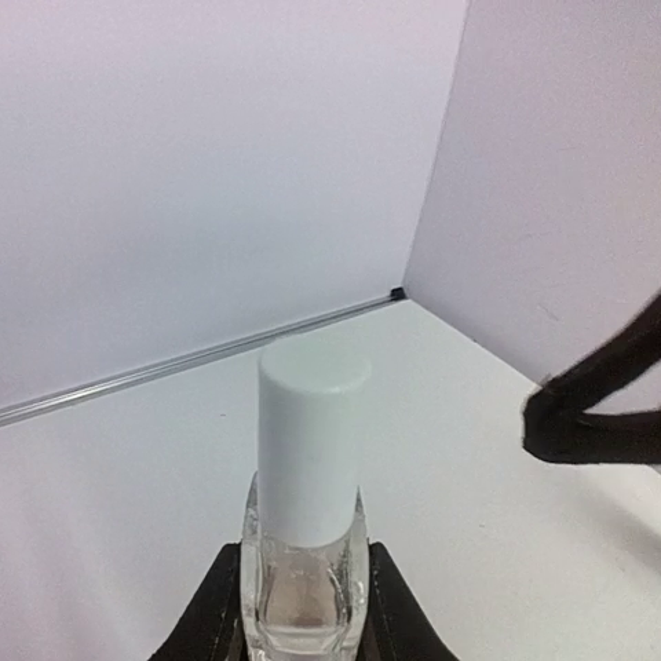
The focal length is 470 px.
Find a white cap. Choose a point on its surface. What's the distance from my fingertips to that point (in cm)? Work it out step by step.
Where the fingertips would meet: pixel (309, 559), depth ≈ 9.4 cm
White cap: pixel (311, 378), depth ≈ 6.3 cm
Ahead = object depth - fingertip depth = 6.3 - 9.4 = -3.1 cm
Right of the fingertips ≈ 0.0 cm
Down from the fingertips ≈ -4.4 cm
Straight-line distance = √(ahead² + right² + down²) = √((-3.1)² + 0.0² + (-4.4)²) = 5.4 cm
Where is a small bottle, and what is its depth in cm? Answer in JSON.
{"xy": [306, 540], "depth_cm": 7.1}
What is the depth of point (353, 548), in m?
0.075
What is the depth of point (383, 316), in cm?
82.5
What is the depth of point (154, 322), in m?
0.612
